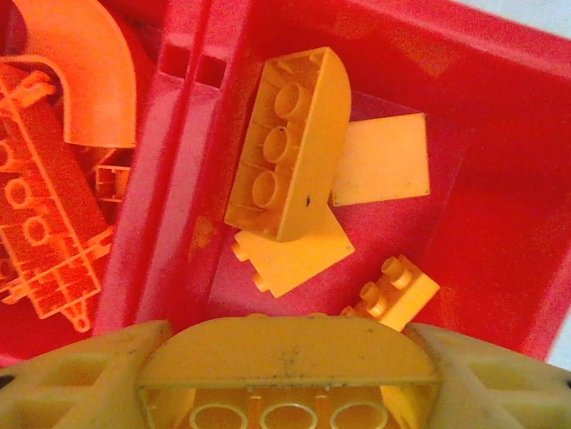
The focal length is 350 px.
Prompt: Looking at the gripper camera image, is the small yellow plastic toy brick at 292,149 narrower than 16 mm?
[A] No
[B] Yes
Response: A

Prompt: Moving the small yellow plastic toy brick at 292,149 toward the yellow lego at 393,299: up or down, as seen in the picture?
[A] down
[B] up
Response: A

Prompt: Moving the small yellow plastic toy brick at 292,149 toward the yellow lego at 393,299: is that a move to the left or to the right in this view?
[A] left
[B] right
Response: B

